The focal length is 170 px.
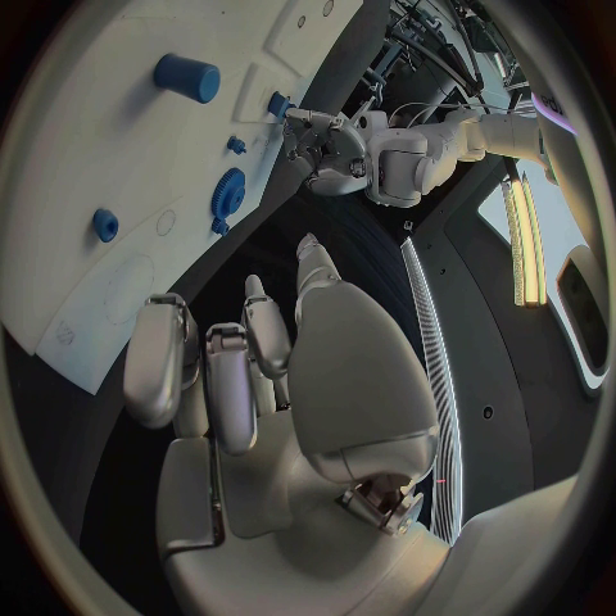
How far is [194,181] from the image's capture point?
0.134 meters

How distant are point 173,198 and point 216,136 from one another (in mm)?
62

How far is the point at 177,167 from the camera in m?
0.104

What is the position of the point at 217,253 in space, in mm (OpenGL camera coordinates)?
(-161, 81, -296)

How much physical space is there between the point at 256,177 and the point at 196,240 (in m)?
0.142

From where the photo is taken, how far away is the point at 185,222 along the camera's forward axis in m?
0.156

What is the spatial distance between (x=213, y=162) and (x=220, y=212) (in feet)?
0.200

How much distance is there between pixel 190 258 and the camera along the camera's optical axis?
20.4 centimetres

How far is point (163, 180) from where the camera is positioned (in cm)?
9.7

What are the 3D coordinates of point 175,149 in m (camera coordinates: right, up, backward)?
(-0.099, 0.097, -0.090)

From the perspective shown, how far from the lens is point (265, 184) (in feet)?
1.051

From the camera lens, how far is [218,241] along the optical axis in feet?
0.908

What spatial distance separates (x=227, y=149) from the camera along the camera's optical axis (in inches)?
5.95

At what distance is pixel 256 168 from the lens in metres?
0.245

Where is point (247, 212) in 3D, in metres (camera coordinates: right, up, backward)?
(-0.113, 0.153, -0.317)
